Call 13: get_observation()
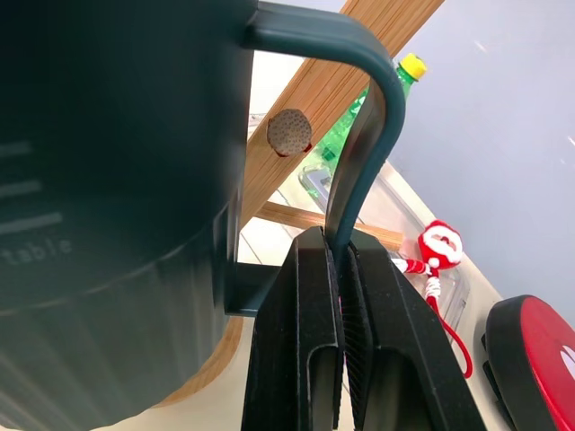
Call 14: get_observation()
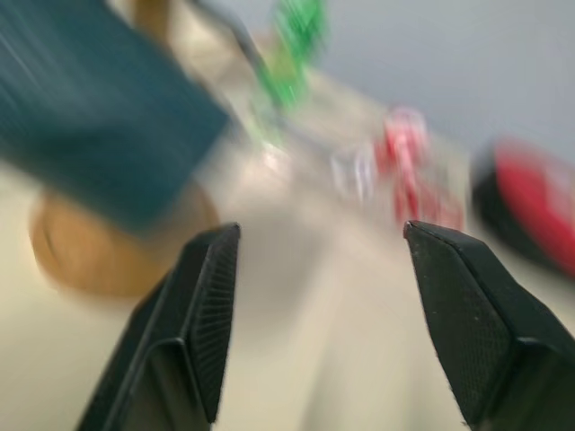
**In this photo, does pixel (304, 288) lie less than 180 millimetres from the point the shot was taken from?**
Nope.

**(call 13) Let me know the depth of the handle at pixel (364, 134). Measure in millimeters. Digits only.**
72

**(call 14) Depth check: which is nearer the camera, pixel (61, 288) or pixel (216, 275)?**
pixel (216, 275)

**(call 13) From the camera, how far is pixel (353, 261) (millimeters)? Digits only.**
76

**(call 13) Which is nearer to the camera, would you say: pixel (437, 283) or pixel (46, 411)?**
pixel (46, 411)

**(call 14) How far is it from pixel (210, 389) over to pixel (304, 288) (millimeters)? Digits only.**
206

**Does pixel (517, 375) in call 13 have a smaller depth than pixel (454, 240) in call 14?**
Nope.

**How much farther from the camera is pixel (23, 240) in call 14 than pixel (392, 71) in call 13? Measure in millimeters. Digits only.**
174

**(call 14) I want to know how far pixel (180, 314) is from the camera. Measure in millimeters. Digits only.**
61

